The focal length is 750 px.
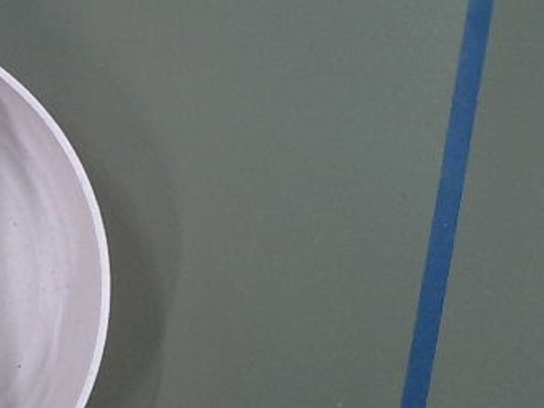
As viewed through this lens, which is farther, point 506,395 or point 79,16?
point 506,395

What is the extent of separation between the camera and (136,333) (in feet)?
0.94

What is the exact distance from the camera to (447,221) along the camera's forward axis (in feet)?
1.03

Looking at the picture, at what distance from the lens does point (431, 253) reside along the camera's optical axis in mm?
312

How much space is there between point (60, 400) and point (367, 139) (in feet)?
0.52

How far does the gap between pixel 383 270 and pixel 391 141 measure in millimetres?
52

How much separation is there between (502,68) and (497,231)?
0.221 feet

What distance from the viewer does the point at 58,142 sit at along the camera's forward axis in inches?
10.18

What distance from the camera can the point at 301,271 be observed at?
30.2cm

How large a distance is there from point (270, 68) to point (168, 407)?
141 mm

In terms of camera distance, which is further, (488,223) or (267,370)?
(488,223)

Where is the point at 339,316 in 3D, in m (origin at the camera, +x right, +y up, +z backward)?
(0.027, -0.045, -0.303)

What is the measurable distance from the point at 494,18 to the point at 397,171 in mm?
77

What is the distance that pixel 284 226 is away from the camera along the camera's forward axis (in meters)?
0.30

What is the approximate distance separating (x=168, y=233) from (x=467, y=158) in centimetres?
12.5

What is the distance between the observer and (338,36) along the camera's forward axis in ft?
1.02

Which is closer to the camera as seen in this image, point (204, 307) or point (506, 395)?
point (204, 307)

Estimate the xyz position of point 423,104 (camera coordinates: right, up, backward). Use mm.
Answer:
(61, 41, -316)

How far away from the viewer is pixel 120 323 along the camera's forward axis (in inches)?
11.30

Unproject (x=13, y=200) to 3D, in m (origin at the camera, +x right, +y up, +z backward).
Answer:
(-0.098, 0.001, -0.277)

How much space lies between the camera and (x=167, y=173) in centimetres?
29.5
